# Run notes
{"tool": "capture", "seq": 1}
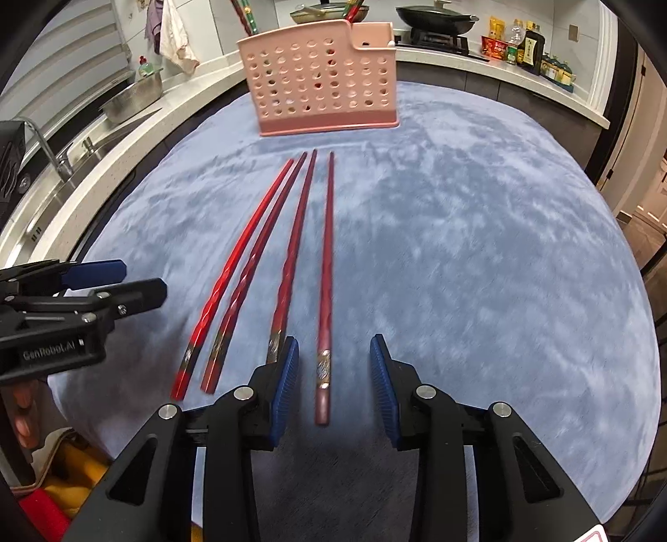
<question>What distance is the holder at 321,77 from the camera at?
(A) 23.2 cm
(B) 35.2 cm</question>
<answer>(A) 23.2 cm</answer>
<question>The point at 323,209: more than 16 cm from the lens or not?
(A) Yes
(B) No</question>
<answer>(A) Yes</answer>
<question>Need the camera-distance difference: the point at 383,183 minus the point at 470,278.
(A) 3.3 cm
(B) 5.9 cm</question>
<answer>(B) 5.9 cm</answer>
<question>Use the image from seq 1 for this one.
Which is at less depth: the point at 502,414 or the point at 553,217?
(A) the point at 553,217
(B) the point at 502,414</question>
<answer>(B) the point at 502,414</answer>
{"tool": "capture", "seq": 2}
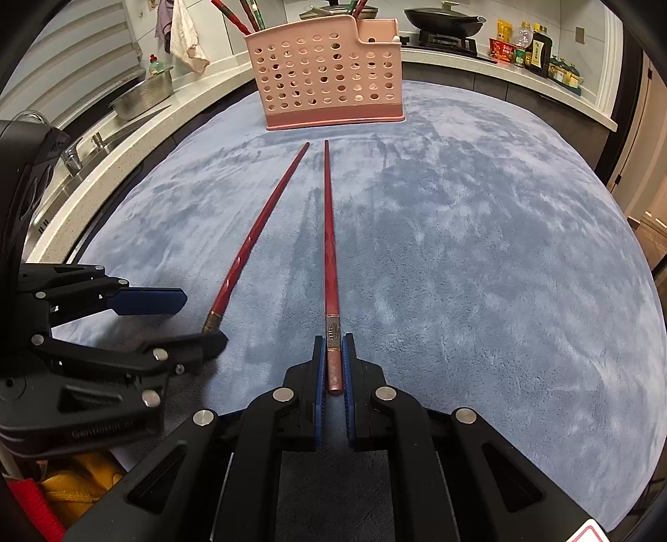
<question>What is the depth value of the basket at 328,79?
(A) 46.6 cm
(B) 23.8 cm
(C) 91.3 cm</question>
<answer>(B) 23.8 cm</answer>
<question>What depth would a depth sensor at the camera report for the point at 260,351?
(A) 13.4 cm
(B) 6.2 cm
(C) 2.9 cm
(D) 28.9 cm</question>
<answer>(A) 13.4 cm</answer>
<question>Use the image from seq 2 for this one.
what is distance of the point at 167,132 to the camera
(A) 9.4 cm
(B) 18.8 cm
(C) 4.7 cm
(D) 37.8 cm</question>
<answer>(D) 37.8 cm</answer>
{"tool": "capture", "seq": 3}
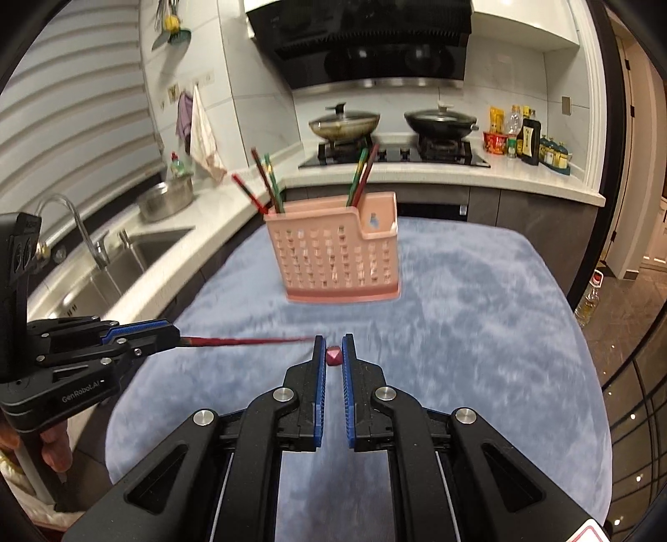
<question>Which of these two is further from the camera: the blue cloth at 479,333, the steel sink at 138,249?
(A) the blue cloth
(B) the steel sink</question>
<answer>(B) the steel sink</answer>
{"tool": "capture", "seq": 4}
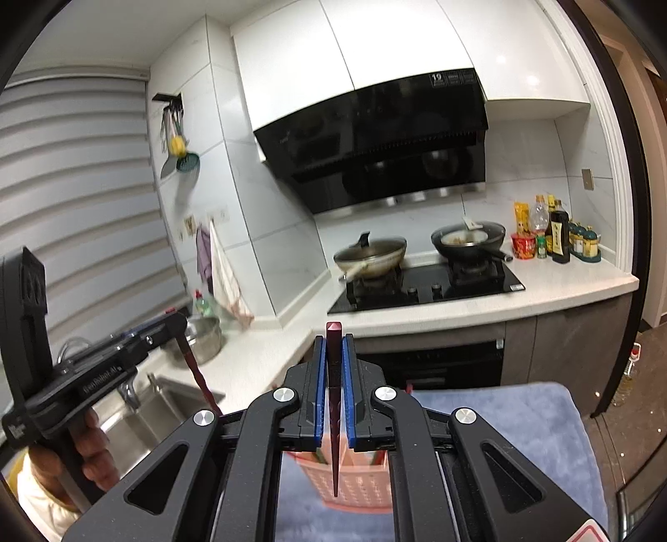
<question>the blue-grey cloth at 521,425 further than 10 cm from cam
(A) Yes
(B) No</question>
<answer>(A) Yes</answer>
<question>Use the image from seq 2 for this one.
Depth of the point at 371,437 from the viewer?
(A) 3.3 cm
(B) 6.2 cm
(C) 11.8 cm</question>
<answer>(B) 6.2 cm</answer>
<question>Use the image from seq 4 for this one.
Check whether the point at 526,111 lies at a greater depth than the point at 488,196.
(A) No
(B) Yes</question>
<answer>(A) No</answer>
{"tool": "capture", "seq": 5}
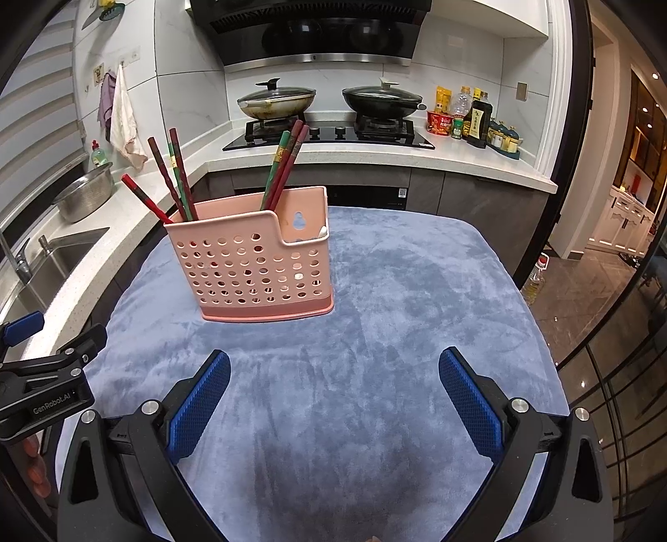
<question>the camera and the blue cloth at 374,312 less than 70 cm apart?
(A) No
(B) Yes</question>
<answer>(B) Yes</answer>
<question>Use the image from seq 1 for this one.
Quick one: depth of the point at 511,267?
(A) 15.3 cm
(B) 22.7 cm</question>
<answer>(A) 15.3 cm</answer>
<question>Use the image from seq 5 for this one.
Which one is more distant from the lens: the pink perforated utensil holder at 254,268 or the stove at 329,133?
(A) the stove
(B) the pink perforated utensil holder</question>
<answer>(A) the stove</answer>
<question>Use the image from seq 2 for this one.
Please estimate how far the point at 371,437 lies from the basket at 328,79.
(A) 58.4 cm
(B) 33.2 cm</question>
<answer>(B) 33.2 cm</answer>
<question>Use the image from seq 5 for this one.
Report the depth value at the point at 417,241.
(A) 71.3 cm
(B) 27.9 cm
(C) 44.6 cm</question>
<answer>(C) 44.6 cm</answer>
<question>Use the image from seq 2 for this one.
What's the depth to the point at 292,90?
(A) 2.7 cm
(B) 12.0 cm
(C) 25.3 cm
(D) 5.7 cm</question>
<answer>(C) 25.3 cm</answer>
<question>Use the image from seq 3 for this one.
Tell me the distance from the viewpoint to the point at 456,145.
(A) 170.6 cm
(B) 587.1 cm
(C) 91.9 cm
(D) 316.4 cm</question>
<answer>(C) 91.9 cm</answer>
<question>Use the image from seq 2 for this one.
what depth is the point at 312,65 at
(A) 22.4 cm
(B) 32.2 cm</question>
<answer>(A) 22.4 cm</answer>
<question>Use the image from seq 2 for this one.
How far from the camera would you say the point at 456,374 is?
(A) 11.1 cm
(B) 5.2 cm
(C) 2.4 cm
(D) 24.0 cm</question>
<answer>(A) 11.1 cm</answer>
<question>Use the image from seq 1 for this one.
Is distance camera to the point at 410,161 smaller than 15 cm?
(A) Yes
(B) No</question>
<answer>(B) No</answer>
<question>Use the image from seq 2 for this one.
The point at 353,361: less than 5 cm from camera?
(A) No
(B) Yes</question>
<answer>(A) No</answer>
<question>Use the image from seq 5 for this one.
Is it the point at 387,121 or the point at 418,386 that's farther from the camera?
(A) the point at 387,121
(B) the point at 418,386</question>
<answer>(A) the point at 387,121</answer>
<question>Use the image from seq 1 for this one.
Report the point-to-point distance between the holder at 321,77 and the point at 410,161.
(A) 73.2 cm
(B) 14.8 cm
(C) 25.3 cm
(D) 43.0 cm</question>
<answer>(B) 14.8 cm</answer>
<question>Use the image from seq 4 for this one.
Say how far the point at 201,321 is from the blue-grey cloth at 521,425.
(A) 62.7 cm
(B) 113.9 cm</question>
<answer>(B) 113.9 cm</answer>
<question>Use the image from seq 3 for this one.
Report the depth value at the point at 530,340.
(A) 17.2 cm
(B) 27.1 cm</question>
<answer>(B) 27.1 cm</answer>
